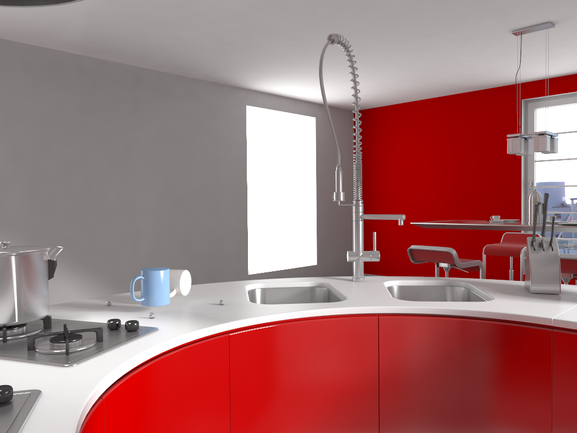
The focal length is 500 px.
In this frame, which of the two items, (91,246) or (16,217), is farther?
(91,246)

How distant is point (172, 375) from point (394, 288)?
106 centimetres

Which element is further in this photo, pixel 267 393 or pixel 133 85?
pixel 133 85

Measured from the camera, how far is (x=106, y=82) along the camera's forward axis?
4.89 m

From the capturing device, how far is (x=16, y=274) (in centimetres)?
111

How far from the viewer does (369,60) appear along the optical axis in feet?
16.3

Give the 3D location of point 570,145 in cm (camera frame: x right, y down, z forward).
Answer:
(325, -82, 577)

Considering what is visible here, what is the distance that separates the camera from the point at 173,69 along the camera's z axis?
17.2 feet

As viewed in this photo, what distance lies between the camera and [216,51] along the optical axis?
465cm

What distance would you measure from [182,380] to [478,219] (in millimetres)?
5913

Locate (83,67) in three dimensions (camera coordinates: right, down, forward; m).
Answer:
(-1.94, -1.40, 4.72)

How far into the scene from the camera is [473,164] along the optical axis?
6.44m

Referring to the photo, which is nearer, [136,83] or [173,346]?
[173,346]

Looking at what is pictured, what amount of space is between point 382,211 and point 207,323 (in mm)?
6374

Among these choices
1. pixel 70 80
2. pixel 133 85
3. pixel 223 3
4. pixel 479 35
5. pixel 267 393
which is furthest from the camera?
pixel 133 85

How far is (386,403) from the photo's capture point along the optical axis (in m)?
1.47

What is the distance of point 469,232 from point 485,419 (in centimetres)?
543

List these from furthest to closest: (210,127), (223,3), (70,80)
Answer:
1. (210,127)
2. (70,80)
3. (223,3)

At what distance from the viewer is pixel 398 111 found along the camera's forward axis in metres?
7.20

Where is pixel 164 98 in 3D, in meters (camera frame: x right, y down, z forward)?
(-1.33, -1.26, 5.35)

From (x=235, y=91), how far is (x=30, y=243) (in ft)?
9.53

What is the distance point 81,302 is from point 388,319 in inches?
37.3

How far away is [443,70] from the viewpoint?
17.7 ft
